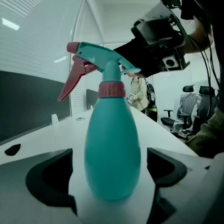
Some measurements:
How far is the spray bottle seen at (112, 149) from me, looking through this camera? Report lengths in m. Its depth is about 0.074 m.
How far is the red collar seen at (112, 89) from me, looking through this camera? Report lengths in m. Its depth is about 0.089 m.
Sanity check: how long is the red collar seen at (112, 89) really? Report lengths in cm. It comes to about 3.1 cm.
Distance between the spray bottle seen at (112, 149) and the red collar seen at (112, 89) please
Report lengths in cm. 6.6 cm or so.
